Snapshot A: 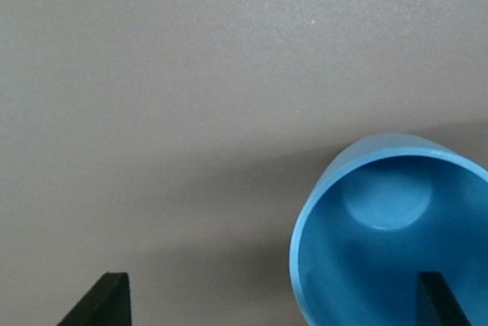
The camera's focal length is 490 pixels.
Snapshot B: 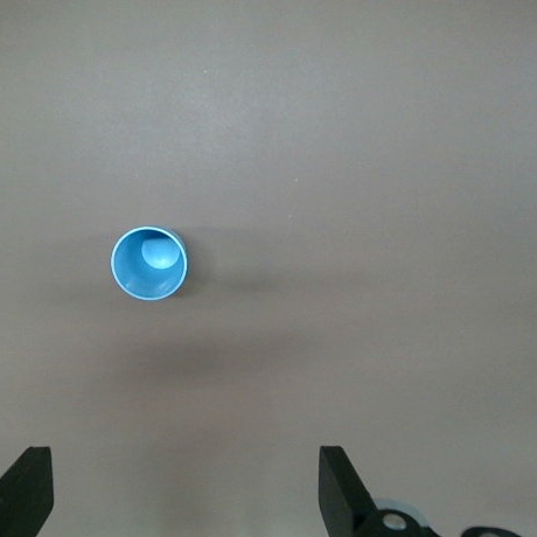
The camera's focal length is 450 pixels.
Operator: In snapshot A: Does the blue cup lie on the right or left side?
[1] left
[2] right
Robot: 2
